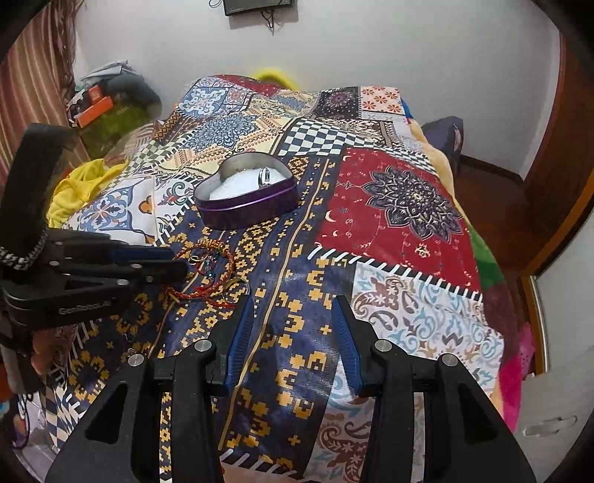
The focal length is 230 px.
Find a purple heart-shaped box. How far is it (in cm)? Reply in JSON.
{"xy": [250, 208], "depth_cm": 19.9}
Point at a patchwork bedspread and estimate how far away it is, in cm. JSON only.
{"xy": [376, 230], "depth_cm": 18.8}
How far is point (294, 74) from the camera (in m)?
1.097
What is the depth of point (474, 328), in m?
0.110
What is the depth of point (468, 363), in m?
0.100
